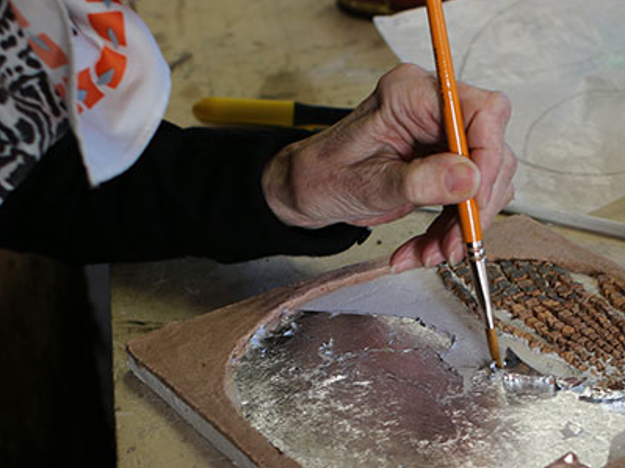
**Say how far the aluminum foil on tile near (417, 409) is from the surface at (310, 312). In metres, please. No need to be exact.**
roughly 0.12 m

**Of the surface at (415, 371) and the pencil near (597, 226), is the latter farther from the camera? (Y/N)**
Y

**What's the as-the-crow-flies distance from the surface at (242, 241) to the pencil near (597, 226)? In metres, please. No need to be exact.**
About 0.22 m.

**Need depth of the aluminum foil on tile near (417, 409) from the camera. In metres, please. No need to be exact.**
The aluminum foil on tile near (417, 409) sits about 0.85 m away.

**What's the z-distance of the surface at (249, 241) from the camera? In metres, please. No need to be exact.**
It's 0.97 m away.

